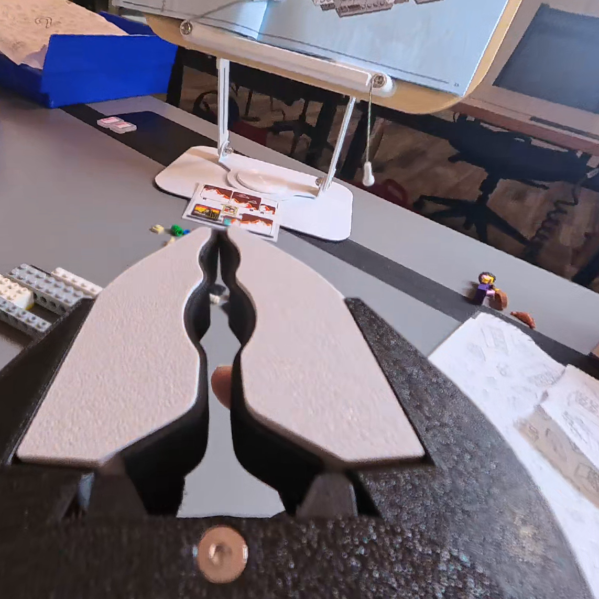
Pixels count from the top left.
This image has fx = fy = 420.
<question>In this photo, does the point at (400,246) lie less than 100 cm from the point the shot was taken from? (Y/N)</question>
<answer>Y</answer>
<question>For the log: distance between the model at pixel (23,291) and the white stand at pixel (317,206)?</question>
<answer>34.0 cm</answer>
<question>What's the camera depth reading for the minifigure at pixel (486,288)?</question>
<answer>42.7 cm</answer>
